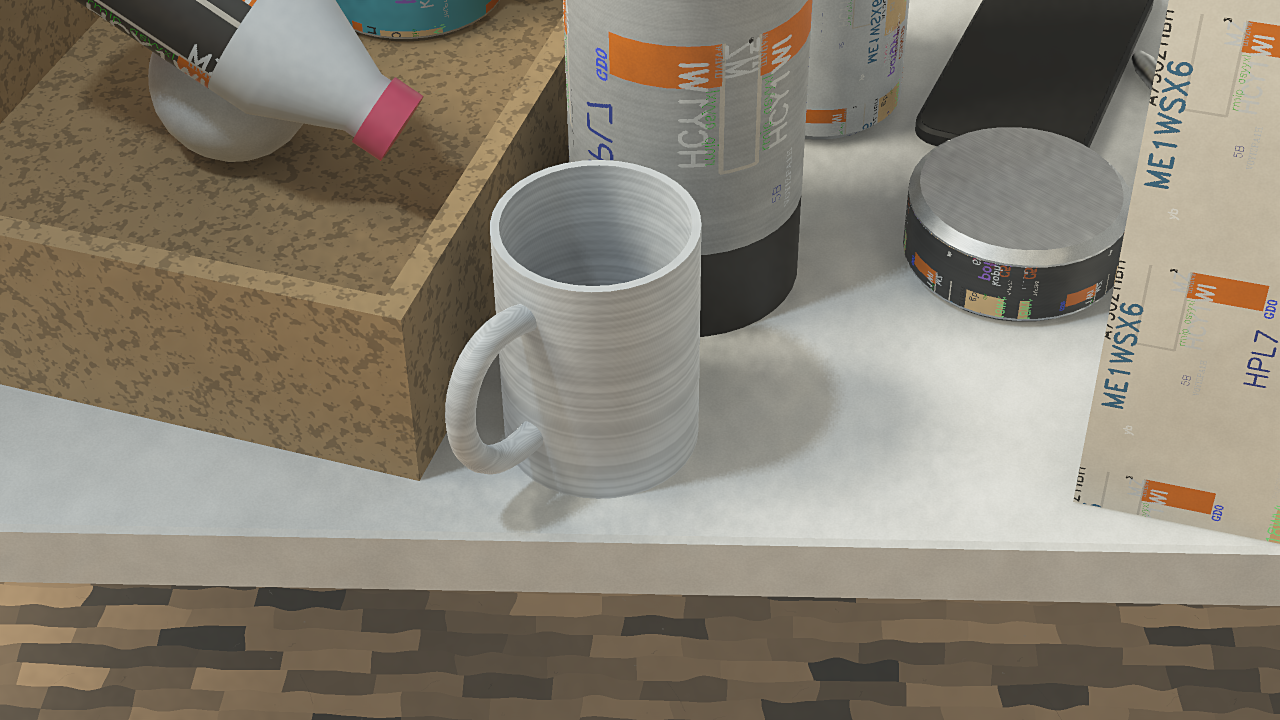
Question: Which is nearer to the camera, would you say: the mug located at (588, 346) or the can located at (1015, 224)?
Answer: mug

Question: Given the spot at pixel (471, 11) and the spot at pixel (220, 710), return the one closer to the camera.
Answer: spot at pixel (471, 11)

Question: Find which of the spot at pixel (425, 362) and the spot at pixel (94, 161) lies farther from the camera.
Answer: spot at pixel (94, 161)

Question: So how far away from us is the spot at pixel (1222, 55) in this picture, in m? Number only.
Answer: 0.583

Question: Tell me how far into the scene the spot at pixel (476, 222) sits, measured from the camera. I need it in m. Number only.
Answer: 0.727

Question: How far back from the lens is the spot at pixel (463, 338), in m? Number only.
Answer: 0.739

